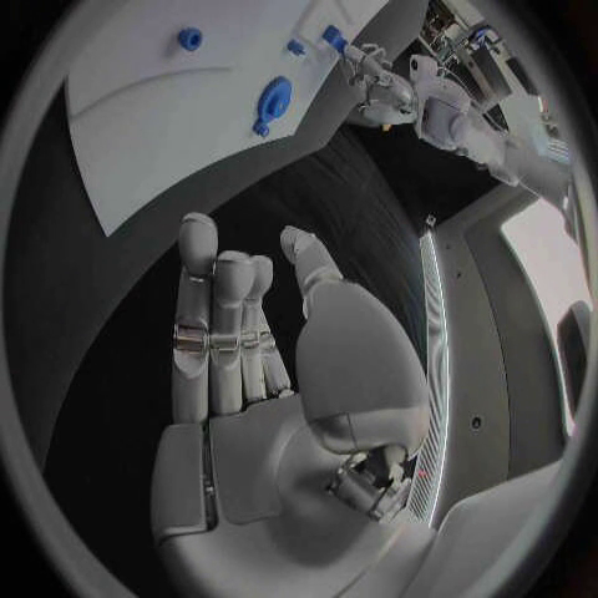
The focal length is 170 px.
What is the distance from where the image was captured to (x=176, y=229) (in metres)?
0.218

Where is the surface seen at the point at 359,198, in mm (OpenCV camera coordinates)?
(610, -741, 1384)

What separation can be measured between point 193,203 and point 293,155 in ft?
1.145

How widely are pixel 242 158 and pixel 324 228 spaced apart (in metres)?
0.804

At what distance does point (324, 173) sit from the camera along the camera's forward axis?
1.193 m

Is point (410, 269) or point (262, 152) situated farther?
point (410, 269)

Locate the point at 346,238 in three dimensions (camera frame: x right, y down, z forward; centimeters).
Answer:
(36.4, -32.7, 108.3)

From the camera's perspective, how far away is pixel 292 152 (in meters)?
0.411

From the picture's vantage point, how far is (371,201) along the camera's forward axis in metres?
1.540

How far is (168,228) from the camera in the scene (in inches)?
7.91

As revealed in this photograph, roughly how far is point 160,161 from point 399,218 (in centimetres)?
253.0

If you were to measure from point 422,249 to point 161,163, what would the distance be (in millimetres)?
3007

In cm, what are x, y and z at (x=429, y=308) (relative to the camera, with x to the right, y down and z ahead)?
(153.8, 8.8, 154.0)

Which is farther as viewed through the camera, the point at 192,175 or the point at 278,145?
the point at 278,145

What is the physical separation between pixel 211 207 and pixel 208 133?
0.146 m

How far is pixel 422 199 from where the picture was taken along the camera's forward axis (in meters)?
2.177

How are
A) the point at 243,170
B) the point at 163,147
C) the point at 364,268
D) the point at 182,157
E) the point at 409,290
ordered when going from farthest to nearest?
the point at 409,290, the point at 364,268, the point at 243,170, the point at 182,157, the point at 163,147

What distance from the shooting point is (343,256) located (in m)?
1.010

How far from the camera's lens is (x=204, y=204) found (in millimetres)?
252

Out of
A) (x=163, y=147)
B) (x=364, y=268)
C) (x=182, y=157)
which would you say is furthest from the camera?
(x=364, y=268)

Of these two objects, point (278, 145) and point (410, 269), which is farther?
point (410, 269)

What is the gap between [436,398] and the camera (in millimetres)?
1002

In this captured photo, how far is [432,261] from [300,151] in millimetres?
2407
